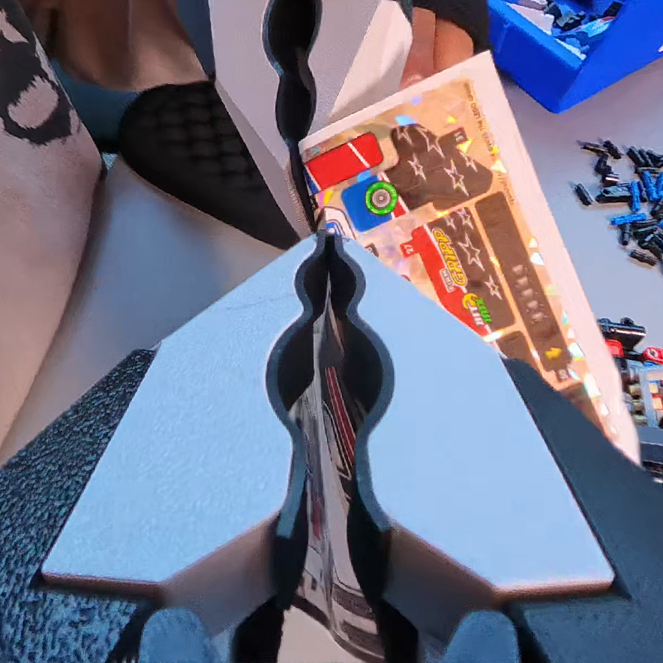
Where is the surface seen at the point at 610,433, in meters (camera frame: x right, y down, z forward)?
(0.058, 0.020, 0.125)

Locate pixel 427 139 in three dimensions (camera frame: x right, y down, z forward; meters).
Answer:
(0.024, -0.047, 0.143)

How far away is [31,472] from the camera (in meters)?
0.077

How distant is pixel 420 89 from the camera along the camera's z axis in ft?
0.477

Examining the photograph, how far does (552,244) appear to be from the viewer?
0.468 feet

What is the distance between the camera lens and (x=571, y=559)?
0.221 feet

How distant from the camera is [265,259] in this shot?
353 millimetres

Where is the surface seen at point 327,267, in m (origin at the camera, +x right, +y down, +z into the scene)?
(-0.001, -0.014, 0.128)

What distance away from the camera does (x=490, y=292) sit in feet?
0.443

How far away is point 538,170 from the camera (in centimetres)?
40.7

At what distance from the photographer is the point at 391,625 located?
20.3 cm

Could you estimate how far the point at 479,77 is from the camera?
0.460ft
